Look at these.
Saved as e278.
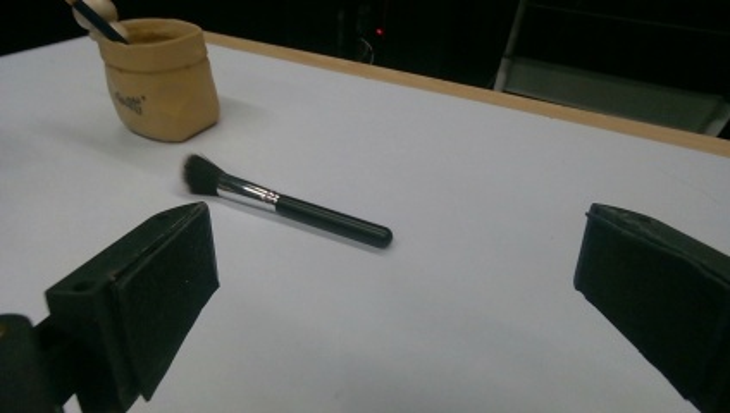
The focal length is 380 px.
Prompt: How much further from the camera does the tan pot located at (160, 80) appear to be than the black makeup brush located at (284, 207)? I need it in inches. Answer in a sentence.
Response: Depth difference is 1.8 inches.

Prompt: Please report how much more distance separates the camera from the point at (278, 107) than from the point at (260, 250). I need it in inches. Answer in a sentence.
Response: That's about 5.9 inches.

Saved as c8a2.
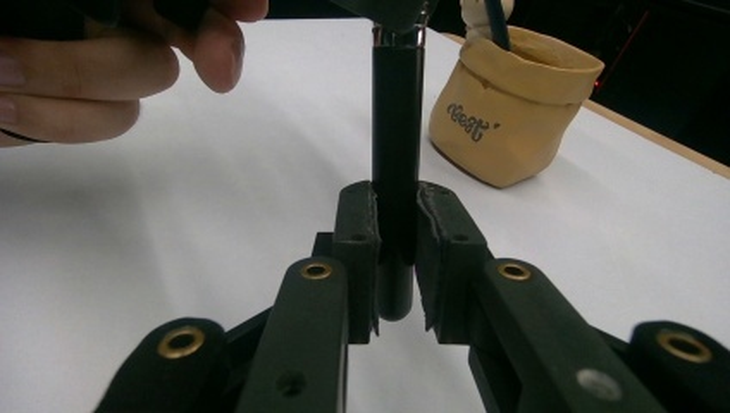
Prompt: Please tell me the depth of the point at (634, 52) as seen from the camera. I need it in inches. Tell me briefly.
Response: Depth: 59.8 inches.

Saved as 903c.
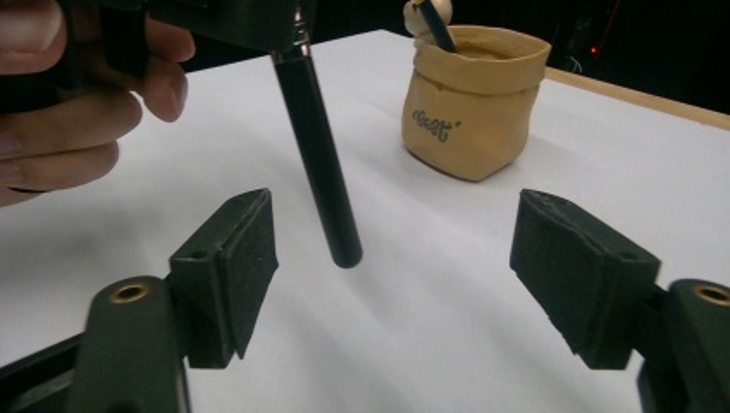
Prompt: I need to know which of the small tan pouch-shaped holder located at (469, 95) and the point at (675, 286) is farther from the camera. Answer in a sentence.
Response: The small tan pouch-shaped holder located at (469, 95) is the farther one.

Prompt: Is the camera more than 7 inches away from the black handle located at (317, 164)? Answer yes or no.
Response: No.

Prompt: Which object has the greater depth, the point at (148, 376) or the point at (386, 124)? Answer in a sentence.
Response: That's the point at (386, 124).

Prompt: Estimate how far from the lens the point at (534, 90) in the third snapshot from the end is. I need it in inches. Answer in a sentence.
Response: The point at (534, 90) in the third snapshot from the end sits about 60.4 inches away.

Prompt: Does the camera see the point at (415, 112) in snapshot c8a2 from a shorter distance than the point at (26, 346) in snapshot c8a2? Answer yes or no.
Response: Yes.

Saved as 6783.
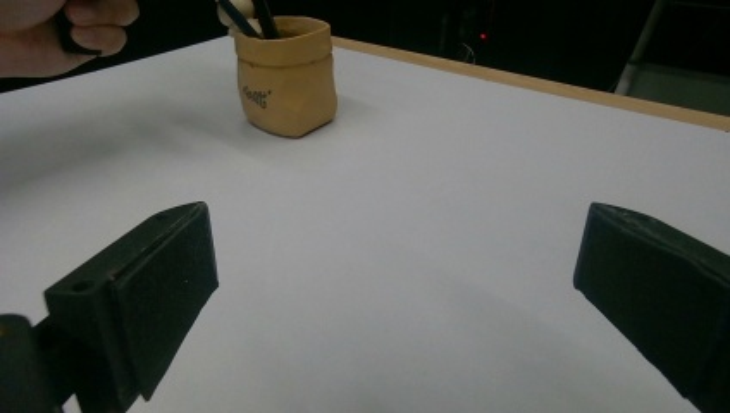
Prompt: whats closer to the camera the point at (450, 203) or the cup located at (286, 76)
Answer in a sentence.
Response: The point at (450, 203) is in front.

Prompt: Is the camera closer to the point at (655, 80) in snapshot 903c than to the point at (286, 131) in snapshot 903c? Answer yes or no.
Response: No.

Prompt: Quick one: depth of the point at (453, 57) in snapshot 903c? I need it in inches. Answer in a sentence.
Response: The camera is 8.0 inches from the point at (453, 57) in snapshot 903c.

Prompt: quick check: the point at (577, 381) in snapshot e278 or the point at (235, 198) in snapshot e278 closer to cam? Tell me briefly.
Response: Should be the point at (577, 381) in snapshot e278.

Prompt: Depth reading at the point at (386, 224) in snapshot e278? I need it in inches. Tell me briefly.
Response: 9.2 inches or so.

